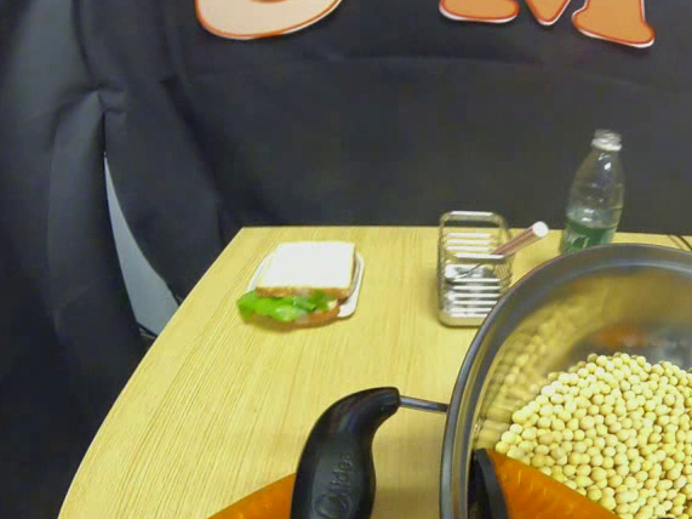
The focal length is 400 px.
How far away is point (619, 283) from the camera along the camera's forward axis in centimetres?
15.7

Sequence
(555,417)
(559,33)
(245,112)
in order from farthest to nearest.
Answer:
1. (245,112)
2. (559,33)
3. (555,417)

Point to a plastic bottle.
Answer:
(593, 193)

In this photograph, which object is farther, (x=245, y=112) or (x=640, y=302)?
(x=245, y=112)

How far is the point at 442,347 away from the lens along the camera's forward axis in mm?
252

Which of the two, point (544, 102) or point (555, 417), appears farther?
point (544, 102)

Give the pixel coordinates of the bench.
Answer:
(205,389)

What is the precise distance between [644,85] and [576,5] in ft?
0.545

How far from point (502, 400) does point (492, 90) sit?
48.8 centimetres

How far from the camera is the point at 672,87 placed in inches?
14.19

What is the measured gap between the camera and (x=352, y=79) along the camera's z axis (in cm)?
51.2

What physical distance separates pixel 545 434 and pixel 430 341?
0.411 feet

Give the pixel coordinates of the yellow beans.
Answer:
[653,450]

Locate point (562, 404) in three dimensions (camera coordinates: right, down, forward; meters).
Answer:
(0.103, 0.080, 0.154)

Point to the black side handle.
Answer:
[341, 496]

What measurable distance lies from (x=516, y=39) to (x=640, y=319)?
467mm

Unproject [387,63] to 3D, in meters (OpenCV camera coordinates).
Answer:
(0.049, -0.320, 0.491)

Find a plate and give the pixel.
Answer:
(352,302)

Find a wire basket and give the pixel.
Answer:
(472, 268)

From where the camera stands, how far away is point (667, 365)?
0.161 m

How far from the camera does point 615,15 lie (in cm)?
32.9

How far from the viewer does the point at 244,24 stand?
1.595 feet

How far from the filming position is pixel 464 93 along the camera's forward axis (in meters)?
0.482
